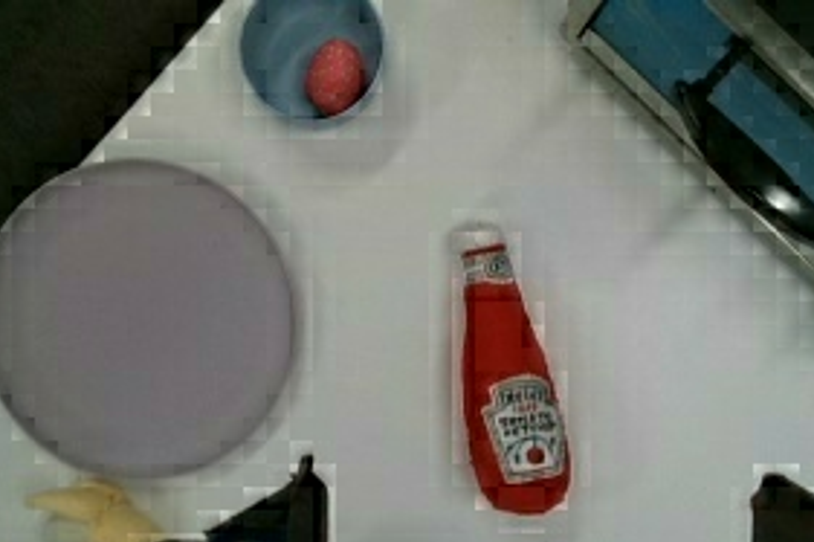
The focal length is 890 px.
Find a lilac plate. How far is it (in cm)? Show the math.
Location: (137, 294)
Endpoints: (136, 160), (136, 473)
Size in the image = 473 - 160 = 313 px
True size ≈ 22.2 cm
Distance from the camera = focal length · true size / size in the image = 890 · 22.2 / 313 = 63.1 cm
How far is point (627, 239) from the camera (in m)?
0.656
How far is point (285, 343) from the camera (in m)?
0.635
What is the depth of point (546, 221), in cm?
65.2
